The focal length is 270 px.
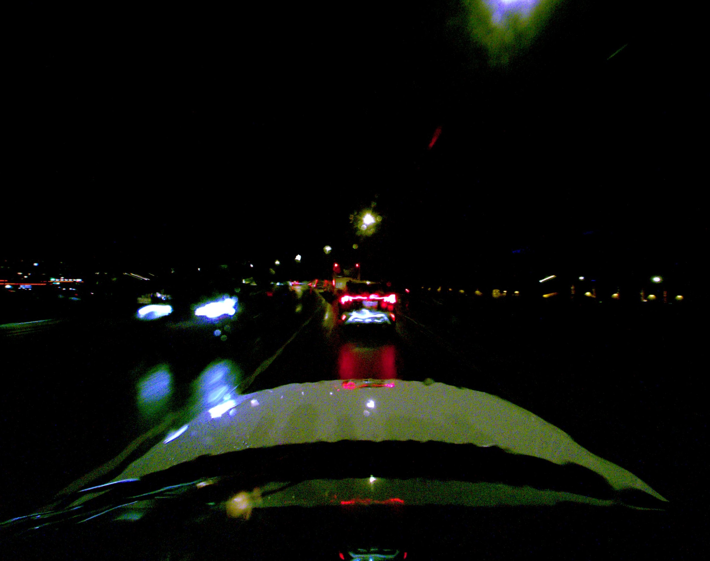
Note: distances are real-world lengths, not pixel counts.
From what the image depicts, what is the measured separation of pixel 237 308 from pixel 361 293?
332 cm

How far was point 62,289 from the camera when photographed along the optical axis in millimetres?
8413

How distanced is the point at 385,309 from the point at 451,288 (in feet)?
30.0

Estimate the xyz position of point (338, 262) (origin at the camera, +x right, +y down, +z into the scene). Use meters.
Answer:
(-1.89, -1.38, 23.14)

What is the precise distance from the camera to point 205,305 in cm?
666

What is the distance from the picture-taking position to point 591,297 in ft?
21.5

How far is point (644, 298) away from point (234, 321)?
30.0 feet

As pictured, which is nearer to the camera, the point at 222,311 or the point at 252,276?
the point at 222,311

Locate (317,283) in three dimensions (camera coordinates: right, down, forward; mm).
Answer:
(-9255, 1065, 57229)

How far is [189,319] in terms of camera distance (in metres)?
6.57

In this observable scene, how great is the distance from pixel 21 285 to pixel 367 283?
352 ft

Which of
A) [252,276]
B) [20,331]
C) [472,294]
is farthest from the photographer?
[472,294]

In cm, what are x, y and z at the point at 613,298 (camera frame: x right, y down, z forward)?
(581, 45, 609)

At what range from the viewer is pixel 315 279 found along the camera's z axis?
5713 cm

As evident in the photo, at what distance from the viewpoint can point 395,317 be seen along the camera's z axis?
720cm

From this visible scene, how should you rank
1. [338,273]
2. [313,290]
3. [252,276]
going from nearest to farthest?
[252,276] < [338,273] < [313,290]

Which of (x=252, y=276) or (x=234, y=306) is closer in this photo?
(x=234, y=306)

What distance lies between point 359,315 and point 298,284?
69.7 meters

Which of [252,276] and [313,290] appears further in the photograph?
[313,290]

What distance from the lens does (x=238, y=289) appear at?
8905mm

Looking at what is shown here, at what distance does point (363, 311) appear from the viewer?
281 inches

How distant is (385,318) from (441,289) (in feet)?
34.1

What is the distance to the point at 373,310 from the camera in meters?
7.13
